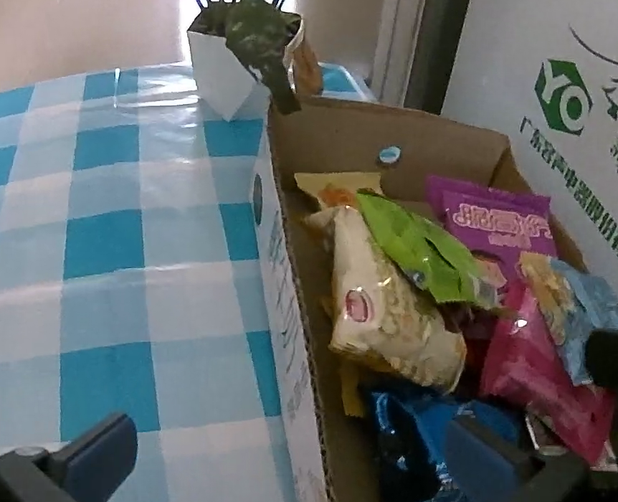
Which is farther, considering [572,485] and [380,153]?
[380,153]

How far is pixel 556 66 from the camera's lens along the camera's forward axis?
368mm

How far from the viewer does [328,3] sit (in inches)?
26.45

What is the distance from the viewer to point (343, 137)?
36.2 cm

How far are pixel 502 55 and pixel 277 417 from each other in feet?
1.21

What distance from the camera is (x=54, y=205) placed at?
360 millimetres

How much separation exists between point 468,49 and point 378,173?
21.9 centimetres

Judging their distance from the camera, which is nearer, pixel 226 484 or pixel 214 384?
pixel 226 484

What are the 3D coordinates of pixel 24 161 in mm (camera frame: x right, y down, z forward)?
(-233, -78, 394)

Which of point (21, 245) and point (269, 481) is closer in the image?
point (269, 481)

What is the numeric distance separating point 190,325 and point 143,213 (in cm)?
10.3

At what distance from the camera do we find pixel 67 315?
0.977ft

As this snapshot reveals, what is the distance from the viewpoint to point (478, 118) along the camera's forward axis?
50.0cm

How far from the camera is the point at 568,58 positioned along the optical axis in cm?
35.4

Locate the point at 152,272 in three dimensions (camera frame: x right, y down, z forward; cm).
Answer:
(-9.9, 1.3, 32.7)

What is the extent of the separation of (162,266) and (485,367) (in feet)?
0.67

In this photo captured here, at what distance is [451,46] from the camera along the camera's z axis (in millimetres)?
548

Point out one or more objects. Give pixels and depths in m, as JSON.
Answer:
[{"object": "cardboard box", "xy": [297, 315], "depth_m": 0.235}, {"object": "blue-and-white checked tablecloth", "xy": [11, 257], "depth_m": 0.324}, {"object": "potted plant", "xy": [239, 56], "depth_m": 0.295}]
